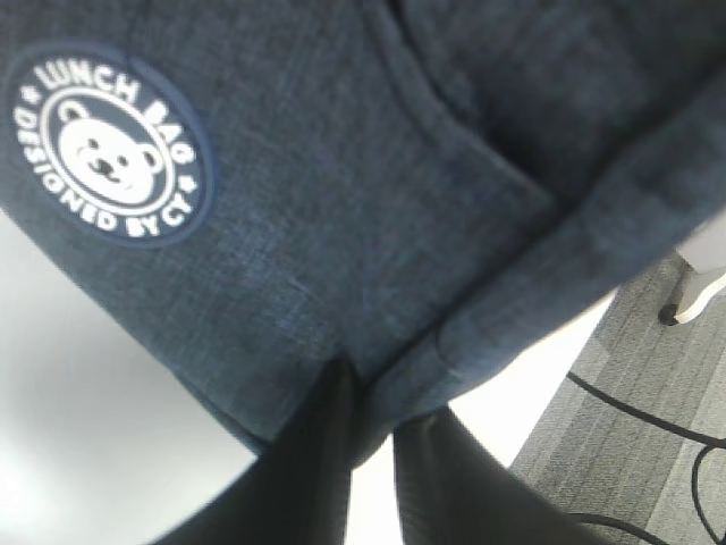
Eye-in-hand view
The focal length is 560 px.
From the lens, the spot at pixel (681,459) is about 123.5 cm away.
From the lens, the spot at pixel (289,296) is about 12.1 cm away.
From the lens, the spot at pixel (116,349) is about 16.6 cm away.
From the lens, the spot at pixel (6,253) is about 16.1 cm away.
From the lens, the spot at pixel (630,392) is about 123.7 cm away.
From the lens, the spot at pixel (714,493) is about 125.1 cm away.
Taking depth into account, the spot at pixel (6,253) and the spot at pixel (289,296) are 9.6 cm apart.
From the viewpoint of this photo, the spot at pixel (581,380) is 118.5 cm away.
